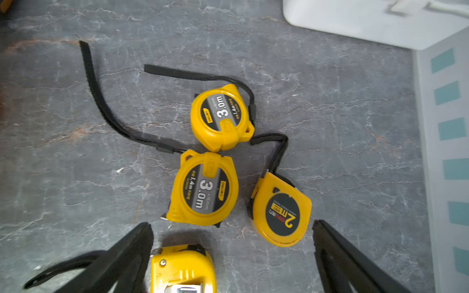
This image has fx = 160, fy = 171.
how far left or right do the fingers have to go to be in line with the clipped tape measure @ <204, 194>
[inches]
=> 1.0 in left
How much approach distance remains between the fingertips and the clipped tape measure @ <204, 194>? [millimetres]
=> Around 47 mm
